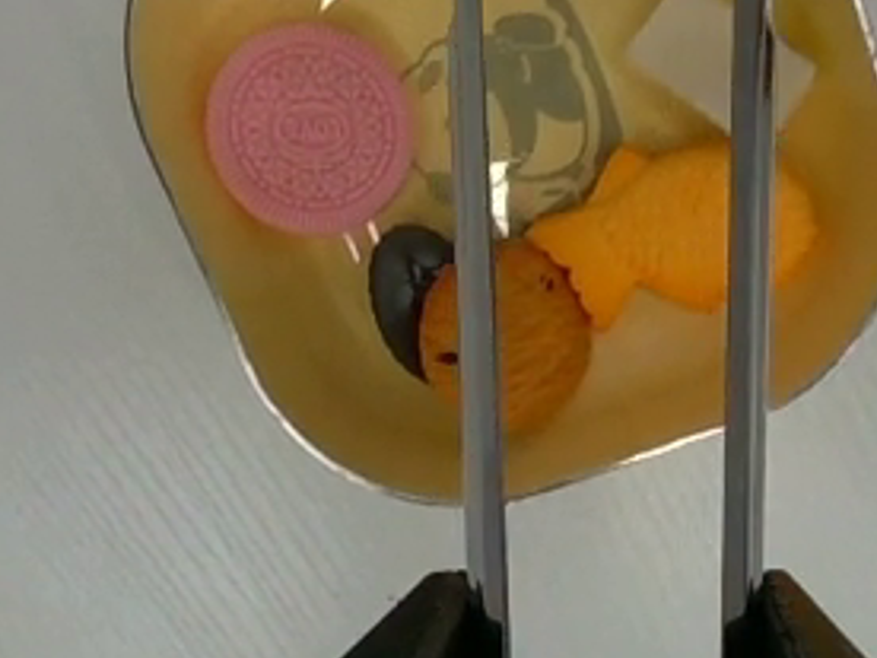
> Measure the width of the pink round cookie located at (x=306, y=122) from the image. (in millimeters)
Something like 43 millimeters.
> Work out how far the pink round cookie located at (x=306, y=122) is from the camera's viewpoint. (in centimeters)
It's roughly 26.6 centimeters from the lens.
